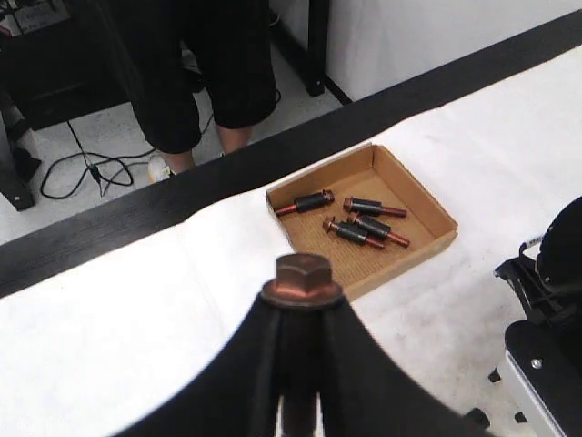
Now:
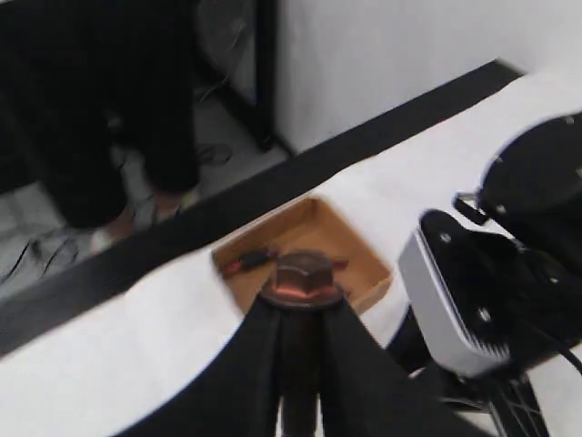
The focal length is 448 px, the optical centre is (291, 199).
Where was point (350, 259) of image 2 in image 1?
[408, 211]
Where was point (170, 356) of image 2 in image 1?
[222, 288]
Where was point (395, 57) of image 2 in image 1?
out of view
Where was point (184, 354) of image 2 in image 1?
[236, 288]
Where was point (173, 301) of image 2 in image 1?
[227, 236]
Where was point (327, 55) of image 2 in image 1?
out of view
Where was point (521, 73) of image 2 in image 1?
out of view
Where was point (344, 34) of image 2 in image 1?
out of view
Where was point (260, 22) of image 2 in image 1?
out of view
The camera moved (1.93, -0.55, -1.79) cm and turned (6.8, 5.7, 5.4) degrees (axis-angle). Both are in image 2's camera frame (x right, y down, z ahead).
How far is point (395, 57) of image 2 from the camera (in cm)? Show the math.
Match in image 1: out of view, so can't triangulate
Estimated depth ≈ 97.7 cm
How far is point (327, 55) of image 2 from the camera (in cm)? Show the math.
Match in image 1: out of view, so can't triangulate
Estimated depth ≈ 114.1 cm
